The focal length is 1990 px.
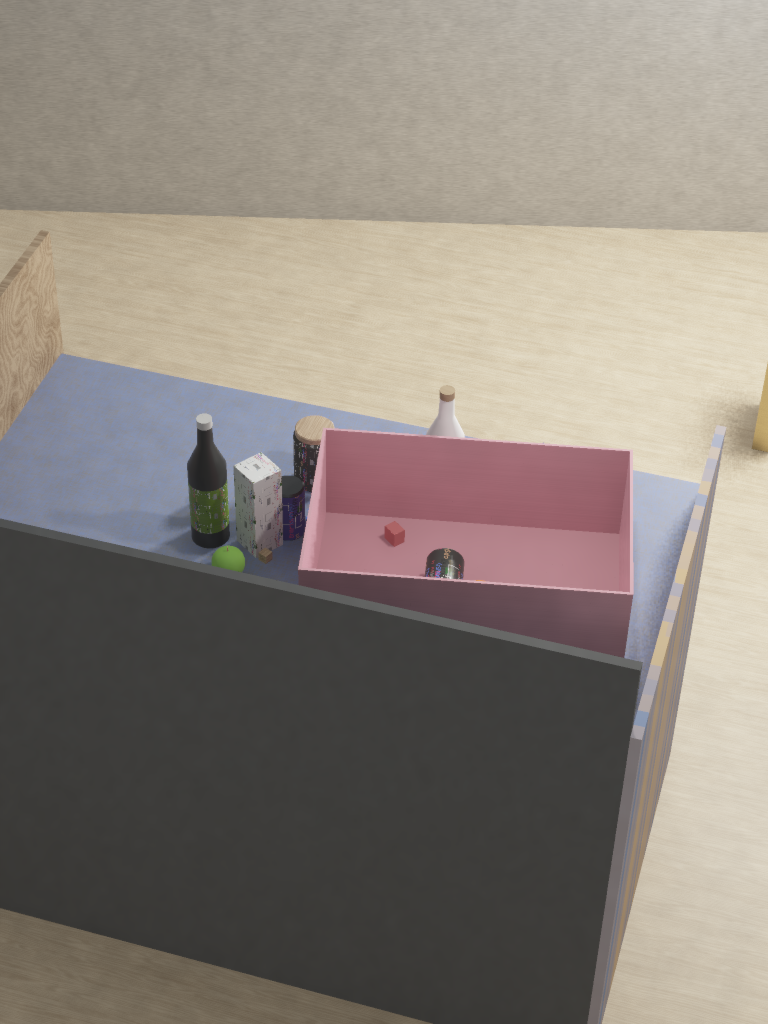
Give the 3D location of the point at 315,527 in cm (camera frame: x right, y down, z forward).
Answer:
(-13.1, 3.0, 379.4)

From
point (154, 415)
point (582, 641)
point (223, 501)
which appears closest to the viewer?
point (582, 641)

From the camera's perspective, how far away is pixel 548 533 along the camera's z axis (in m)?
3.973

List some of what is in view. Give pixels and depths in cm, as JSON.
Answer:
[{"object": "block", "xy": [394, 533], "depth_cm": 391.6}, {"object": "bottle", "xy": [208, 489], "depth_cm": 382.5}]

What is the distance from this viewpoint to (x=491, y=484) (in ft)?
12.856

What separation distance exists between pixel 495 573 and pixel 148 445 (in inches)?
31.63

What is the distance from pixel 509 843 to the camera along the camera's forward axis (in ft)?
12.010

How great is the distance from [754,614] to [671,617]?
148.3 cm

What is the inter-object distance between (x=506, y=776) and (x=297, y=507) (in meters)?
0.709

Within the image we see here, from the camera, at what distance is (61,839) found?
4.075 metres

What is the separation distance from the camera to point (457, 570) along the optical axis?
379.4 centimetres

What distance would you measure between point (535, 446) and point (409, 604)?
1.481ft

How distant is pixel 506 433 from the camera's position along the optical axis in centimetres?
552.9

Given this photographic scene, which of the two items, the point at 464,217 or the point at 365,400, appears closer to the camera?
the point at 365,400

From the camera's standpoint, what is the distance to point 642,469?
17.799ft

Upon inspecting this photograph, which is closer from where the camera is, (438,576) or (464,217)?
(438,576)

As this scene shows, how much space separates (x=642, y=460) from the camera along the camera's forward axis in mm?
5453

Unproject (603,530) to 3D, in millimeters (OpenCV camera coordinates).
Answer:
(438, 37, 3973)
